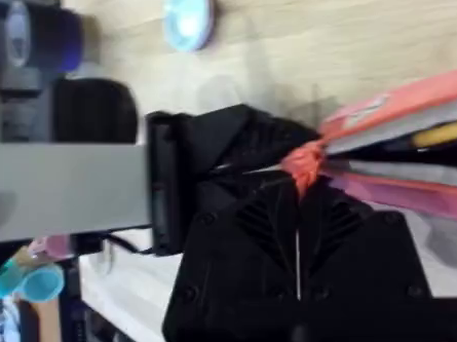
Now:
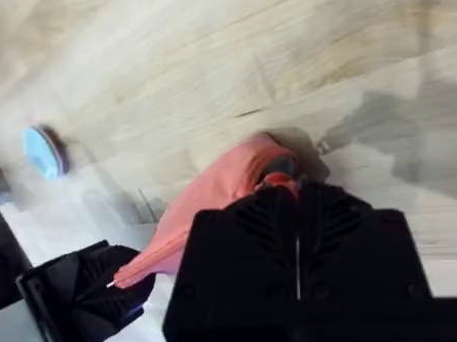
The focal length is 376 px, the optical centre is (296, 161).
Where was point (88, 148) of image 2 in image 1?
[257, 19]
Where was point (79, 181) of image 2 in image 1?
[214, 62]
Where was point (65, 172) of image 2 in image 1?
[202, 47]
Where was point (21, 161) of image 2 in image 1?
[140, 28]
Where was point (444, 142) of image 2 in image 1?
out of view
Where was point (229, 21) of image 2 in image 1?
out of view
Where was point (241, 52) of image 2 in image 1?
out of view
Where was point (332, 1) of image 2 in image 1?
out of view
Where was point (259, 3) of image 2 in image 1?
out of view
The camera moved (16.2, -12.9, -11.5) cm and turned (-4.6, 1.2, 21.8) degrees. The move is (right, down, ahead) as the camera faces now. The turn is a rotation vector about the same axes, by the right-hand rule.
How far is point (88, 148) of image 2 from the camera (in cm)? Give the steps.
In image 1: (257, 19)
Lens distortion: small
Without the rotation = (257, 19) rotated by (4.6, -1.2, -21.8) degrees = (190, 11)
Disparity in y = 11 − 148 = -137 px
Pixels from centre = 11 − 161 = -150 px
Depth = (focal length × move down − pixels from centre × move ahead) / disparity = (376 × (-12.9) − (-150) × (-11.5)) / (-137) = (-4850.4 − 1725) / (-137) = -6575.4 / (-137) = 48.0 cm
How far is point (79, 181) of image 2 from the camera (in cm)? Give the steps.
In image 1: (214, 62)
Lens distortion: small
Without the rotation = (214, 62) rotated by (4.6, -1.2, -21.8) degrees = (166, 70)
Disparity in y = 70 − 181 = -111 px
Pixels from centre = 70 − 161 = -91 px
Depth = (focal length × move down − pixels from centre × move ahead) / disparity = (376 × (-12.9) − (-91) × (-11.5)) / (-111) = (-4850.4 − 1046.5) / (-111) = -5896.9 / (-111) = 53.1 cm
